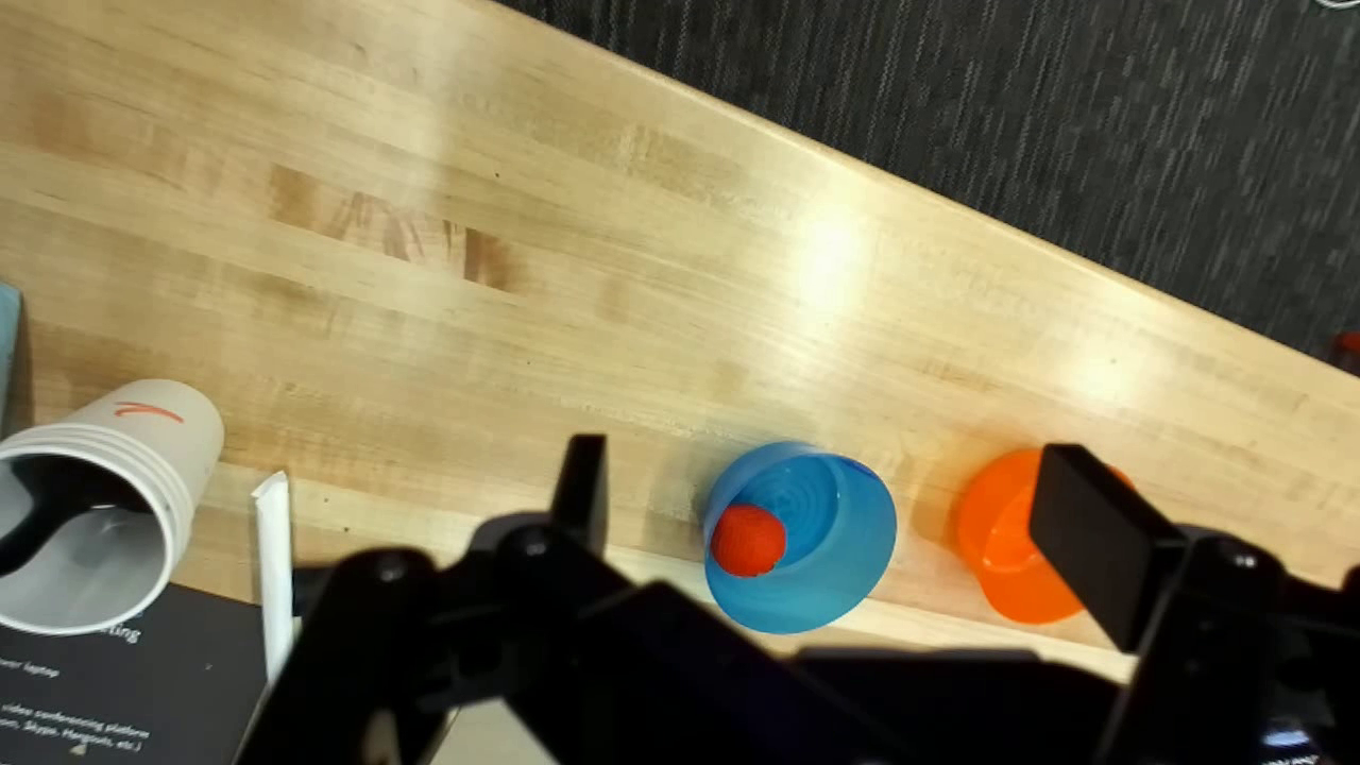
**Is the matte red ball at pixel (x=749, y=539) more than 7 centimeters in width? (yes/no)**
no

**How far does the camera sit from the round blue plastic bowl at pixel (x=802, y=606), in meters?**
Roughly 0.489 meters from the viewpoint.

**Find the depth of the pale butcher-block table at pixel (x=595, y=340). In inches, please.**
Close to 17.0 inches.

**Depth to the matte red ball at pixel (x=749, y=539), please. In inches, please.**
The depth is 17.7 inches.

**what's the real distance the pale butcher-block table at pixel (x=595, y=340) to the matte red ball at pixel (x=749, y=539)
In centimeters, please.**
Close to 14.4 centimeters.

